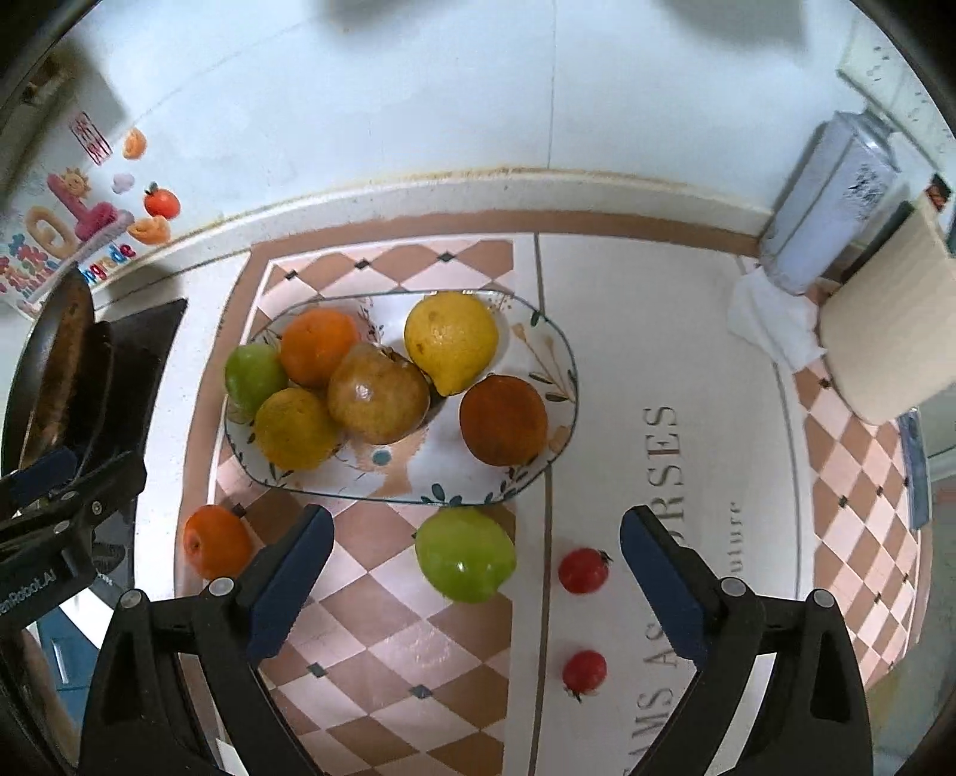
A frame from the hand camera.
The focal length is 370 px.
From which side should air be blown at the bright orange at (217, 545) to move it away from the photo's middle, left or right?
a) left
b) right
b
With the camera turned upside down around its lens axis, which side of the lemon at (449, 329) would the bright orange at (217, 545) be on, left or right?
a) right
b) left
a
